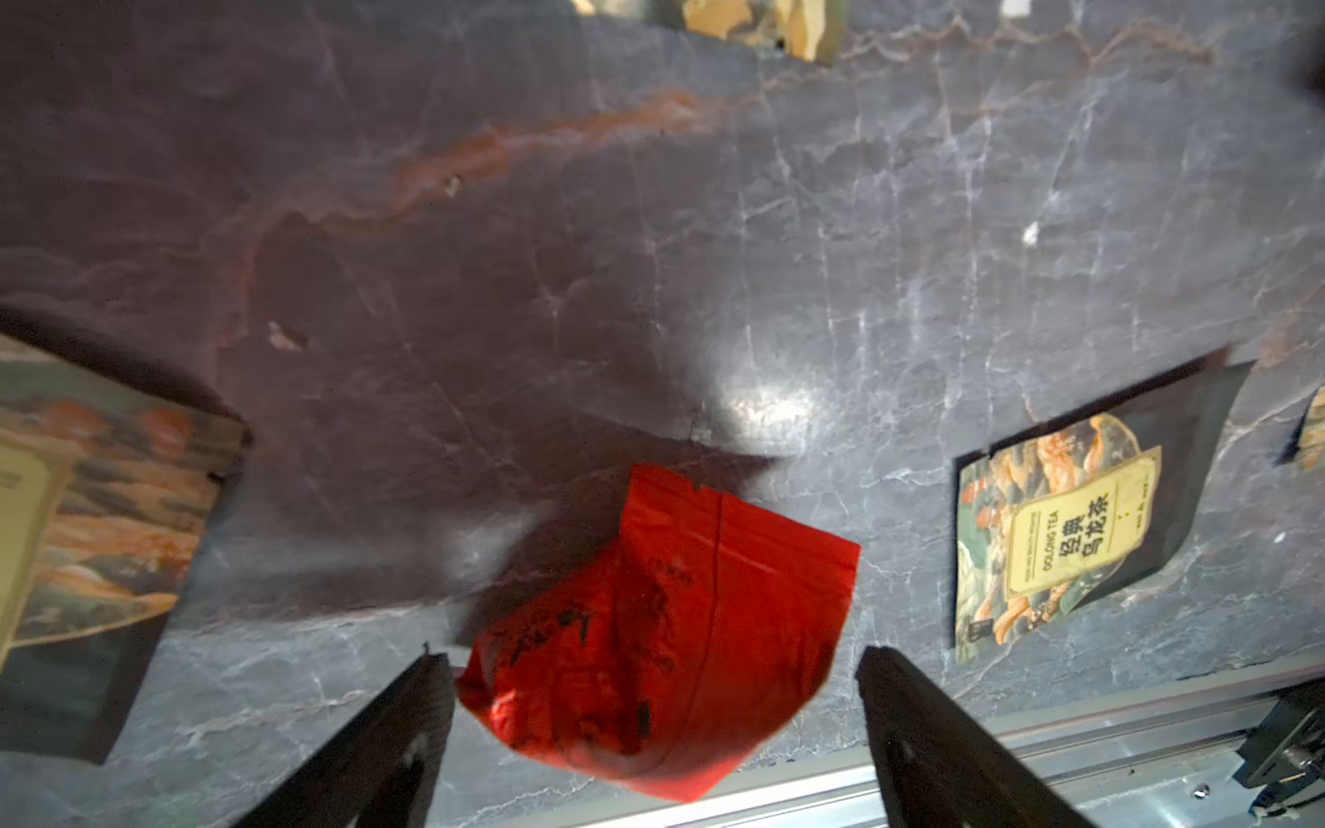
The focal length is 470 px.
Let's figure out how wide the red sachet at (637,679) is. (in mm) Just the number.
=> 56
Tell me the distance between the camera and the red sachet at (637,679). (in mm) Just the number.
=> 82
